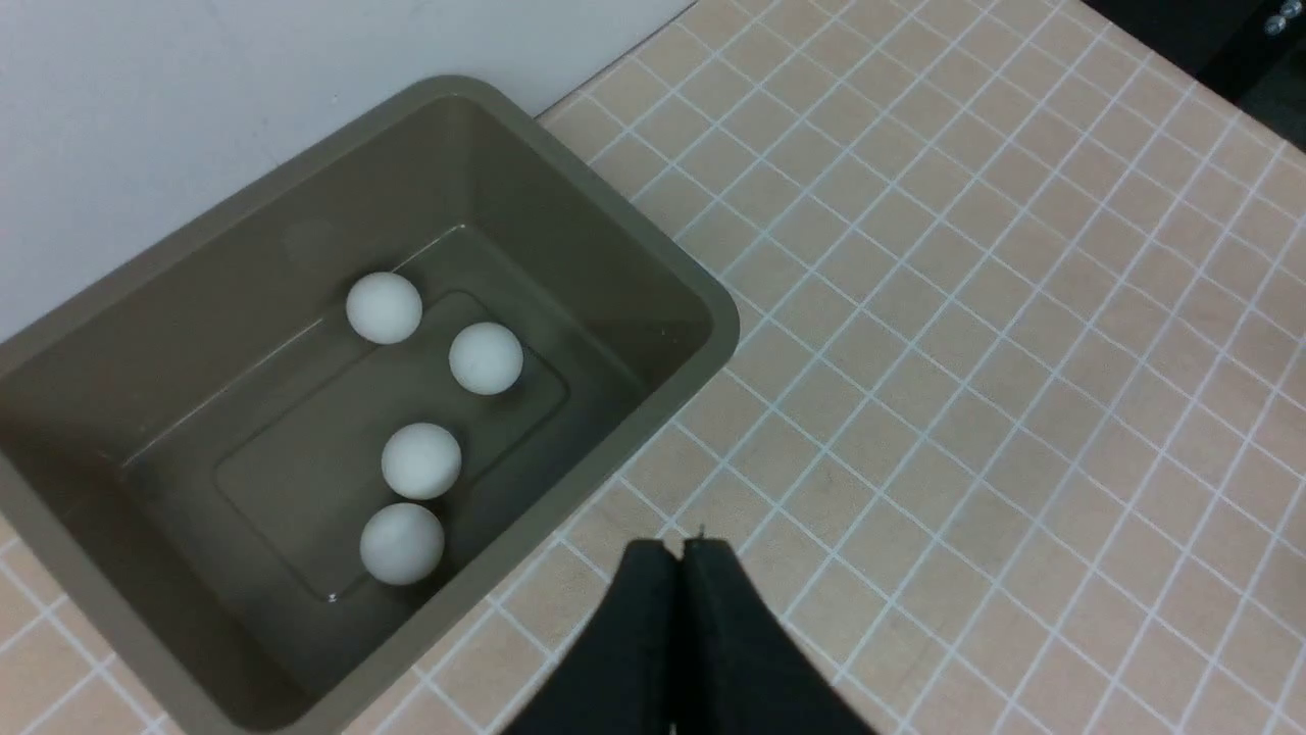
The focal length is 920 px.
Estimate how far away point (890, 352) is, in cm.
59.0
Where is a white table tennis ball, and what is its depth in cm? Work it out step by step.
Location: (487, 348)
Edges: (449, 358), (522, 358)
Size in the image = 522 - 449 = 73 px
True size: about 3.8 cm
Depth = focal length * true size / size in the image = 920 * 3.8 / 73 = 47.9 cm
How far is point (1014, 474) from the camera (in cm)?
56.3
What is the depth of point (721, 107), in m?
0.666
